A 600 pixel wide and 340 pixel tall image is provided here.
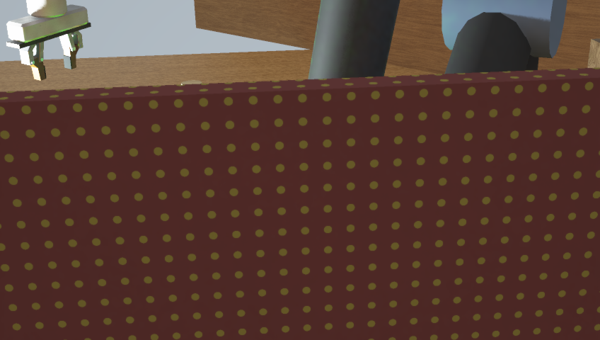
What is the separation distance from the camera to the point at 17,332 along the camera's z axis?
15.66 inches

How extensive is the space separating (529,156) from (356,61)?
39.2 cm

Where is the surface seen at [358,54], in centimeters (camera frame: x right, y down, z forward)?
(6.0, -11.9, 75.1)

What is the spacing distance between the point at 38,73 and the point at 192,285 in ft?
2.19

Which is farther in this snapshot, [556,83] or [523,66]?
[523,66]

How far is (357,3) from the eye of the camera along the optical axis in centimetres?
72.8

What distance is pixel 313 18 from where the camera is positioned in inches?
210.22

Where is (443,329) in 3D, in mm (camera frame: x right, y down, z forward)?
(83, 92, 419)

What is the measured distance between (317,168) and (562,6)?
0.43 meters

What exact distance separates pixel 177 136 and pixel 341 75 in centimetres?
42.1

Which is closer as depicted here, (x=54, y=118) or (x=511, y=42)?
(x=54, y=118)

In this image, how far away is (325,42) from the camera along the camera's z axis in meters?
0.76

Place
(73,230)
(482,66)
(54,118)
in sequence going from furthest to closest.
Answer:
1. (482,66)
2. (73,230)
3. (54,118)

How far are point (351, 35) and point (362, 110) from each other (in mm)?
393

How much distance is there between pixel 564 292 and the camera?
1.363 ft

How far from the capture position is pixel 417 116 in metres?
0.37

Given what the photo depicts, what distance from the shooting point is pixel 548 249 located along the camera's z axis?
1.327ft

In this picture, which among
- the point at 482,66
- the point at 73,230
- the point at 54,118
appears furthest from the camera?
the point at 482,66

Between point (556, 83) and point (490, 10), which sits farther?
point (490, 10)

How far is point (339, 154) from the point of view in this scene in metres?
0.37

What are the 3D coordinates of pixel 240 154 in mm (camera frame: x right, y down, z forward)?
(-30, -8, 369)

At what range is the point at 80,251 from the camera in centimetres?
38.3

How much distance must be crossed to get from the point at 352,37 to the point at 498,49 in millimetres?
159
